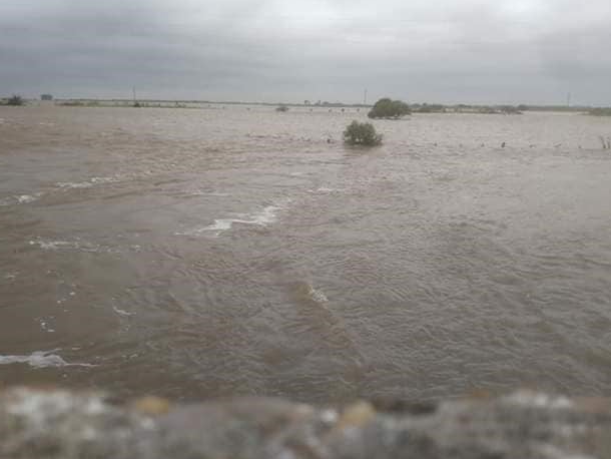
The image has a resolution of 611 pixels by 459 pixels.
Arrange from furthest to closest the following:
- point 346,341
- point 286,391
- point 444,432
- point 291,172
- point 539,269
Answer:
1. point 291,172
2. point 539,269
3. point 346,341
4. point 286,391
5. point 444,432

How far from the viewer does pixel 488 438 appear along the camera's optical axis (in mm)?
1147

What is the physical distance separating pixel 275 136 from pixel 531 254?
121 feet

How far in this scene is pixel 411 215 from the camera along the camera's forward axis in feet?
45.1

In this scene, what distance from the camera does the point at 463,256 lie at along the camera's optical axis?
9.87 m

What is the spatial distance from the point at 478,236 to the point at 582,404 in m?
10.8

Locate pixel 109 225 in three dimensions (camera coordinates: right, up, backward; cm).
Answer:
(-467, 9, -1130)

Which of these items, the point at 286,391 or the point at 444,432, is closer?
the point at 444,432

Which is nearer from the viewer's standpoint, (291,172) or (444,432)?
(444,432)

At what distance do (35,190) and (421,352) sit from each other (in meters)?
13.6

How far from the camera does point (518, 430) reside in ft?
3.89

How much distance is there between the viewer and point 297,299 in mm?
7551

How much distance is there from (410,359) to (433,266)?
144 inches

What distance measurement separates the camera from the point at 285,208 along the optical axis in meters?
14.4

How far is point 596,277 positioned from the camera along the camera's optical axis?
342 inches

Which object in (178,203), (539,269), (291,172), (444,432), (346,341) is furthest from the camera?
(291,172)

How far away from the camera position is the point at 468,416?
1.21m

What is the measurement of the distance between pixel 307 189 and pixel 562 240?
913 centimetres

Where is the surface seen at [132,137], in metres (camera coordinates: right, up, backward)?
(-13.12, 6.97, -35.79)

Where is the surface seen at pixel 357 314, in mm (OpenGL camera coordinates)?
(769, -1258, -7092)

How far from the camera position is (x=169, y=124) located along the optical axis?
56995 mm

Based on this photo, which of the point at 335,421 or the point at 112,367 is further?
the point at 112,367

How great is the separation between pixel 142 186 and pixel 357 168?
11508 millimetres
